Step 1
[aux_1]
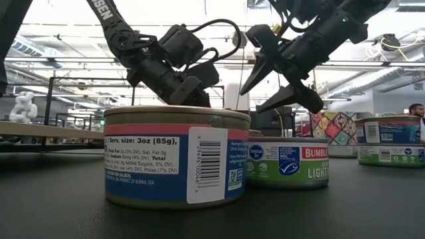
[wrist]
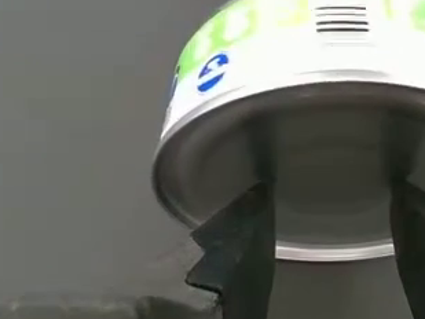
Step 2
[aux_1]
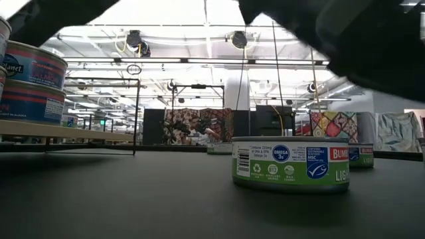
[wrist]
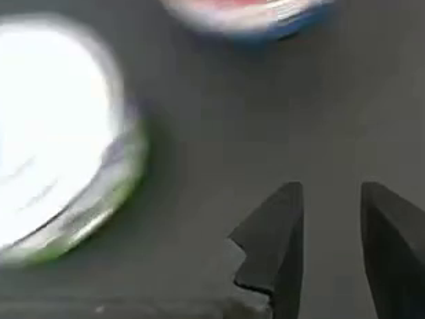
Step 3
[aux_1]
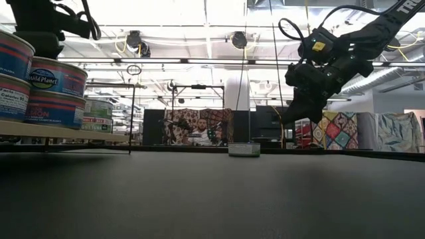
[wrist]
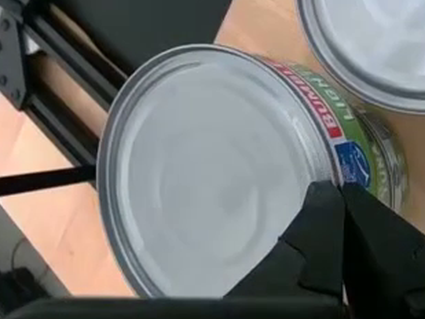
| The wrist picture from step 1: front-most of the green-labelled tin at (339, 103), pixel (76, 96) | the green-labelled tin at (339, 103) |
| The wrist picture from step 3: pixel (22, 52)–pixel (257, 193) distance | 12.9 inches |
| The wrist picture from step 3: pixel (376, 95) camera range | 5.2 inches |
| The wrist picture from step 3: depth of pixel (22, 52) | 15.3 inches |
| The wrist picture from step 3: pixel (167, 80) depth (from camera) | 5.4 inches |
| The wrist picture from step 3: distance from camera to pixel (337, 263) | 2.6 inches |
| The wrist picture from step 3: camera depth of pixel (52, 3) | 15.2 inches |
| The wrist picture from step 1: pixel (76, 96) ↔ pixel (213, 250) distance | 5.1 inches |
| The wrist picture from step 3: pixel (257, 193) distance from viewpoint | 4.9 inches |
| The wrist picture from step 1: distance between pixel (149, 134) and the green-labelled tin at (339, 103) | 4.1 inches |
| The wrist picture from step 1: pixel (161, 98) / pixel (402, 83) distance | 4.7 inches |
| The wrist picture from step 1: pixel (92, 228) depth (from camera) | 6.3 inches |
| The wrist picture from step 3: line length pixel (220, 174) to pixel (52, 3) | 12.4 inches |
